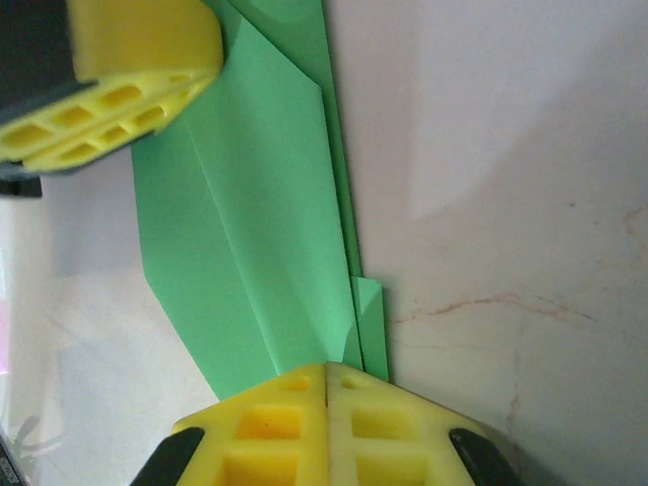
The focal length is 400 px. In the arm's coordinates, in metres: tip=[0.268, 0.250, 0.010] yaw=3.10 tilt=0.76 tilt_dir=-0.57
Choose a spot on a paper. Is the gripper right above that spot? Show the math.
Paper: at (254, 233)
Going straight down, the gripper lands at: (333, 382)
Gap right in the image ≈ -0.025 m
Gap up in the image ≈ 0.035 m
Image right, in the arm's axes = (cos(yaw), sin(yaw)) = (cos(3.10), sin(3.10)) = (-0.999, 0.042)
Image up, in the arm's axes = (-sin(yaw), cos(yaw)) = (-0.042, -0.999)
Move = gap right · image right + gap up · image up = -0.025 · (-0.999, 0.042) + 0.035 · (-0.042, -0.999) = (0.024, -0.036) m
Target = tip + move = (0.268, 0.250) + (0.024, -0.036) = (0.292, 0.214) m
Distance to move = √(0.024² + (-0.036)²) = 0.043 m
Lined up (within 0.02 m)? 0.043 ≥ 0.02, so no
